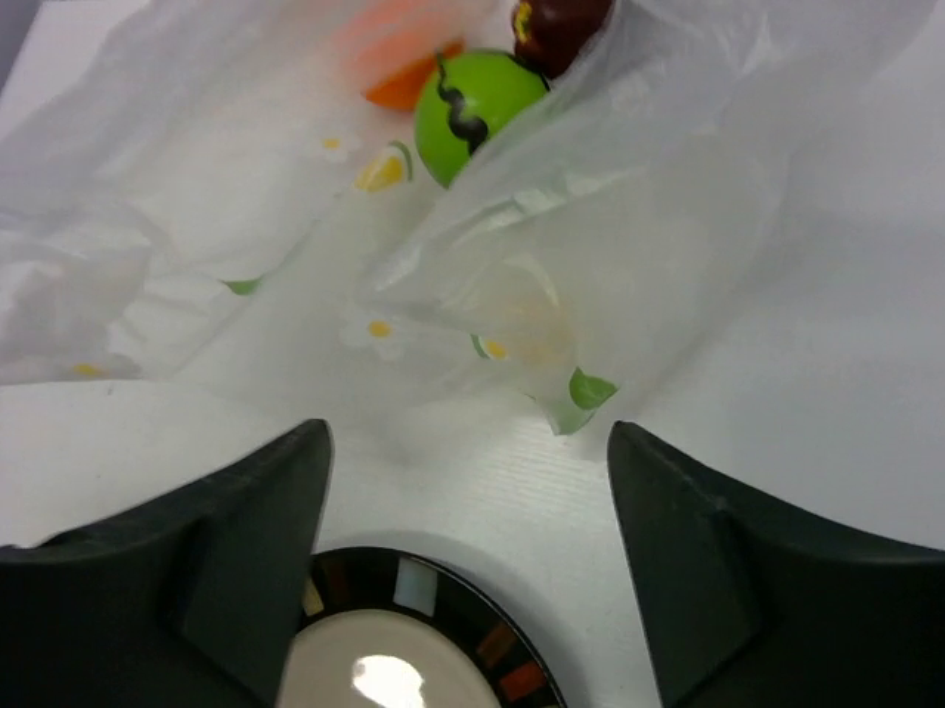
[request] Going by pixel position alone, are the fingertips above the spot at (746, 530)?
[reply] Yes
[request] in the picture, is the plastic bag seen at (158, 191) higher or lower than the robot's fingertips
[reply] Higher
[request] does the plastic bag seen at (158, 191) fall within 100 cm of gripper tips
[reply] Yes
